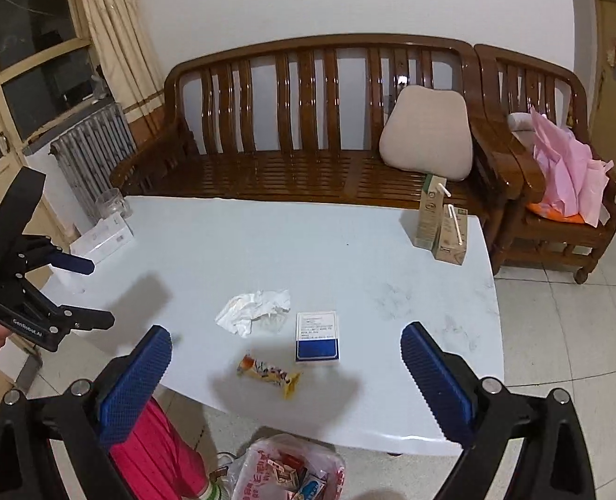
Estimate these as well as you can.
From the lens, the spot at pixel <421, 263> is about 19.2 inches away.
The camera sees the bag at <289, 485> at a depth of 21.8 inches.
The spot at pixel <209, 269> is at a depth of 21.2 inches.
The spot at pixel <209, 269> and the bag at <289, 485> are 23.1 inches apart.
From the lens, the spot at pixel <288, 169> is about 49.7 inches away.
